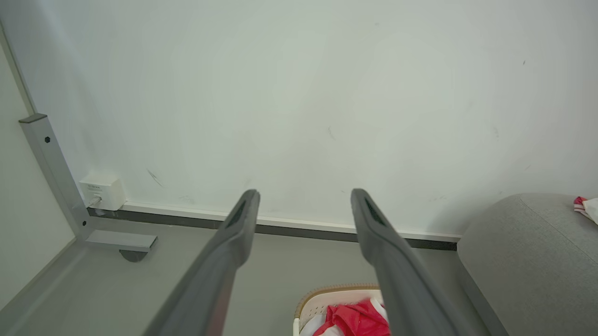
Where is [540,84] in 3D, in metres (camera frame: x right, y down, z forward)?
(0.579, -0.225, 0.514)

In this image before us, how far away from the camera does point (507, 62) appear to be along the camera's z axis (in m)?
0.491

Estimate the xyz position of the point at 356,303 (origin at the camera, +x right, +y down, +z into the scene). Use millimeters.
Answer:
(123, 269, 483)

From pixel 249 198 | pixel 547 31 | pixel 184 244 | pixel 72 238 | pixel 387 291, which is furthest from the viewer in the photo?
pixel 184 244

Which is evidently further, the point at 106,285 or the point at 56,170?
the point at 106,285

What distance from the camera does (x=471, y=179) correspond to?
0.656m

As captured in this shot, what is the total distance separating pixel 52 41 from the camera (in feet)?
1.514

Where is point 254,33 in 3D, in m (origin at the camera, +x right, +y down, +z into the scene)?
(-0.093, -0.300, 0.466)

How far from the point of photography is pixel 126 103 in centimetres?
53.5

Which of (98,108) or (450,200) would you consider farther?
(450,200)

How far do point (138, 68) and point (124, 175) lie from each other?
0.311 m

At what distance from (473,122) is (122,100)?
86.5 cm

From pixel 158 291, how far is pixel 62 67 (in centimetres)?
57.2

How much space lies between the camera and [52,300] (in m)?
0.486

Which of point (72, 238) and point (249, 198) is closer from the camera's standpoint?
point (249, 198)

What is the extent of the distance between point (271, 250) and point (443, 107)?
61.1cm

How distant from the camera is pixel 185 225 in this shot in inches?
28.63

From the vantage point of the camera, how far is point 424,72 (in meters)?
0.506

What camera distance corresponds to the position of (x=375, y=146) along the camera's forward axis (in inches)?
23.57

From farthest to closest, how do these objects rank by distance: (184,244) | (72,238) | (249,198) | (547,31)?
(184,244) > (72,238) > (547,31) > (249,198)

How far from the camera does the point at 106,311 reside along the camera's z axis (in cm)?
49.0

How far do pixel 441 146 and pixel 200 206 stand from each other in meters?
0.712

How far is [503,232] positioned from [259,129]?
2.071 ft
